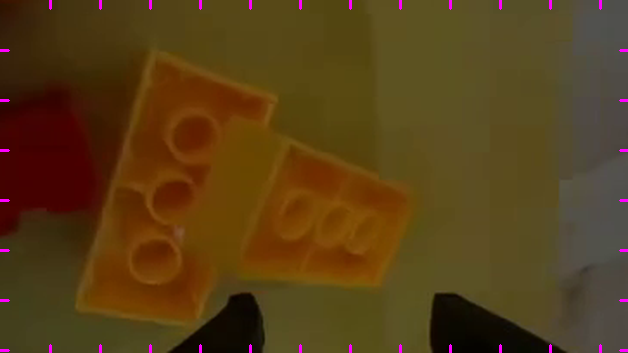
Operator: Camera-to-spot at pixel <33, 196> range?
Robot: roughly 12.2 centimetres
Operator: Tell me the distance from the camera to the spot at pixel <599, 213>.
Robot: roughly 23.6 centimetres
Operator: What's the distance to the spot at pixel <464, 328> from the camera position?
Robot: roughly 8.6 centimetres
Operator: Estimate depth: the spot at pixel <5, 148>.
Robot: roughly 11.6 centimetres
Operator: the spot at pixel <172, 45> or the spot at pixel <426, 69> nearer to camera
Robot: the spot at pixel <172, 45>
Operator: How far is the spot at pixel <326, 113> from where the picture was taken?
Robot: roughly 17.3 centimetres
